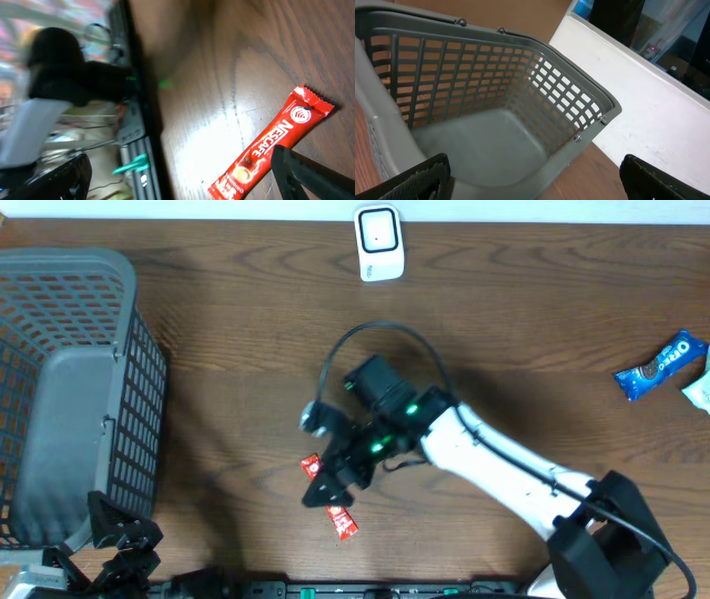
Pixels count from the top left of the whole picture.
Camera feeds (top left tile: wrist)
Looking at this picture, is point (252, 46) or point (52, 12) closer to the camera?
point (252, 46)

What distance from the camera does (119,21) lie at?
1.203 feet

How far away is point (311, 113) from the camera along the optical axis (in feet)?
0.53

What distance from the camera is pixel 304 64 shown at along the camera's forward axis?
0.563 feet

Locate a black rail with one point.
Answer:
(149, 111)

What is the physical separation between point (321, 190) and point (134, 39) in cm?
35.7

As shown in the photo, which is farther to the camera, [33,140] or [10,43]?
[10,43]

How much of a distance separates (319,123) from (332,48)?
0.223 feet

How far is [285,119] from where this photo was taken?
174 millimetres

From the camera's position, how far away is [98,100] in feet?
0.87

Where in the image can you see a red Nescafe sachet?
(272,145)

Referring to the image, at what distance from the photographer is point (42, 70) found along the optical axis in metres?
0.21

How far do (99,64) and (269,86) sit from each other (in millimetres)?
237

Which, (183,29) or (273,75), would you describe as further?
(183,29)

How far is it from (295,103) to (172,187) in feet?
0.63

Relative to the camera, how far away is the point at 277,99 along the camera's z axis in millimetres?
184

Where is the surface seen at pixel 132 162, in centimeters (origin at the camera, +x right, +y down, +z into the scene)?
(-6.7, 9.6, 27.7)

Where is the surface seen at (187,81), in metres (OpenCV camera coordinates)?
(0.017, -0.026, 0.262)

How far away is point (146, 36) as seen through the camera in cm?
33.9
